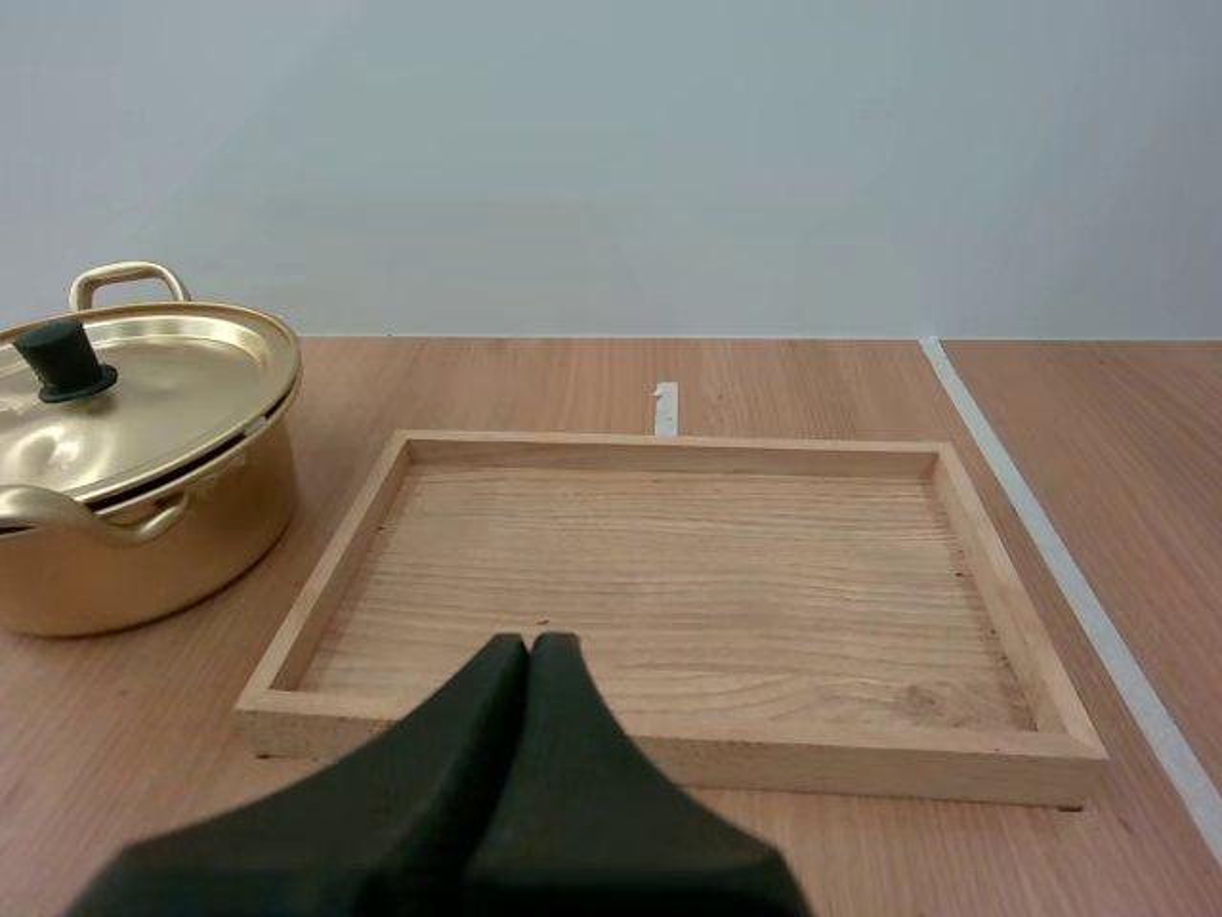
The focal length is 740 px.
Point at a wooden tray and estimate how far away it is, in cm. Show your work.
Location: (804, 616)
Edge pixels: (305, 585), (1041, 627)
Span in pixels = sqrt((1041 - 305)^2 + (627 - 585)^2) = 737 px
Physical span: about 25.9 cm
Depth = focal length * physical span / span in pixels = 740 * 25.9 / 737 = 26.0 cm
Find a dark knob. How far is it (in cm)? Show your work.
Location: (58, 348)
Edge pixels: (47, 323), (84, 397)
Span in pixels = sqrt((84 - 47)^2 + (397 - 323)^2) = 83 px
Physical span: about 3.0 cm
Depth = focal length * physical span / span in pixels = 740 * 3.0 / 83 = 26.7 cm
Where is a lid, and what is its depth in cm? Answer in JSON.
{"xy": [180, 377], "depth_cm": 30.5}
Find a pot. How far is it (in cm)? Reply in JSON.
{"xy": [149, 486], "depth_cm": 25.0}
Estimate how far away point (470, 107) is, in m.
0.41
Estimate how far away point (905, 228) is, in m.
0.43
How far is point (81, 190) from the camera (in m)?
0.45
